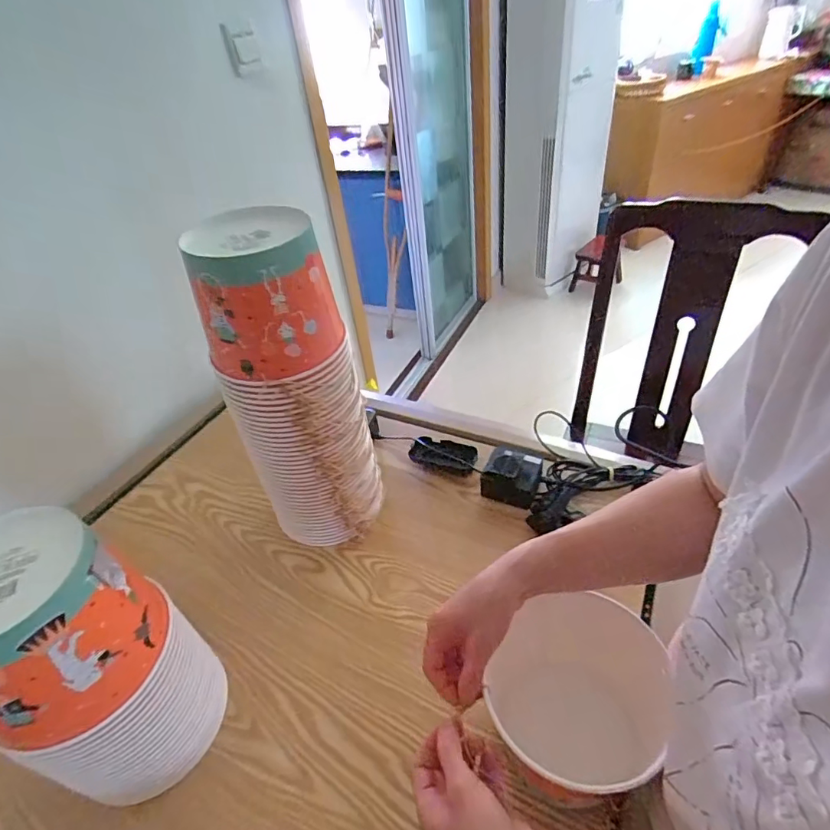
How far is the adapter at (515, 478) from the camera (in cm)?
73.6
